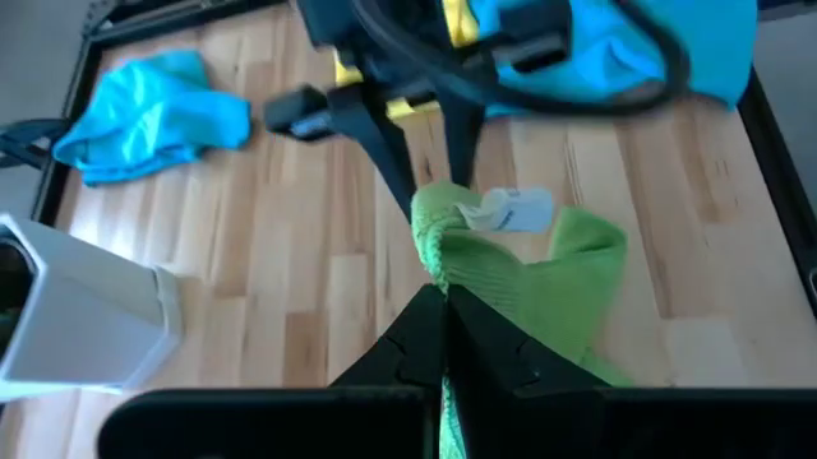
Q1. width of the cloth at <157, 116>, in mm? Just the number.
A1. 131

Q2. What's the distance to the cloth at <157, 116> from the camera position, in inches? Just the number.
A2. 18.0

